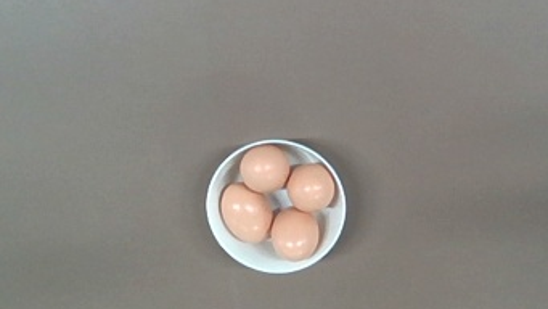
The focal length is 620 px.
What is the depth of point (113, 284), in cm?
59.6
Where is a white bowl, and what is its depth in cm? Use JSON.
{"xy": [254, 256], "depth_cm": 54.5}
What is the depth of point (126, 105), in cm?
56.2
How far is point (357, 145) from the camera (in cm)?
56.7
